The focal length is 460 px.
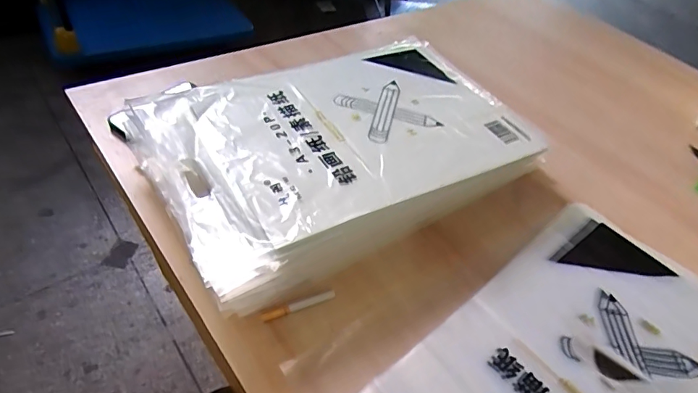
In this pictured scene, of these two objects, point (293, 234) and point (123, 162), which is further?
point (123, 162)

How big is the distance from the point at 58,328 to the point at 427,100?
1161 mm

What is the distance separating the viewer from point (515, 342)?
0.50m

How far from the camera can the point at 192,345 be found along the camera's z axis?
4.081 feet

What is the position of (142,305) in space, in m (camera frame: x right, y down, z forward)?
(-0.579, 0.305, 1.287)

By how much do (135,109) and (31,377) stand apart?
37.06 inches

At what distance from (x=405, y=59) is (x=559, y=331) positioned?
1.553ft

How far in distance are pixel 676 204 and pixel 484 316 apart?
17.29 inches

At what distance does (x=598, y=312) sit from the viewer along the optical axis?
54.5cm

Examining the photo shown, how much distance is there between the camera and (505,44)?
103.4cm

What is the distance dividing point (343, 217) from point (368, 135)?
0.490 feet

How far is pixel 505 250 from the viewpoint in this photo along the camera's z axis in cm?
59.7

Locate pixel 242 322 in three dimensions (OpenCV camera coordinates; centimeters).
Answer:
(-10.8, 12.8, 47.0)

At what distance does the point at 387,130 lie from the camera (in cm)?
61.8

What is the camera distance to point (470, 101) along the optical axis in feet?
2.28

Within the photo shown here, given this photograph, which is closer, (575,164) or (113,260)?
(575,164)

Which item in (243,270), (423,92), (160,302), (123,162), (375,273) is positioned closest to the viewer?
(243,270)

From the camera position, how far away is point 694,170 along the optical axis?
2.561ft

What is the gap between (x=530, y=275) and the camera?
57.0 centimetres

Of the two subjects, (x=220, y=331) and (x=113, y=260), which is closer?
(x=220, y=331)

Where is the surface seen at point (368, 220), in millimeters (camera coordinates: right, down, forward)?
(21, 27, 509)

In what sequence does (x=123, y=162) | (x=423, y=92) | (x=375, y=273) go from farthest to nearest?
(x=423, y=92)
(x=123, y=162)
(x=375, y=273)

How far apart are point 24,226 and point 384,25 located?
1.29 meters
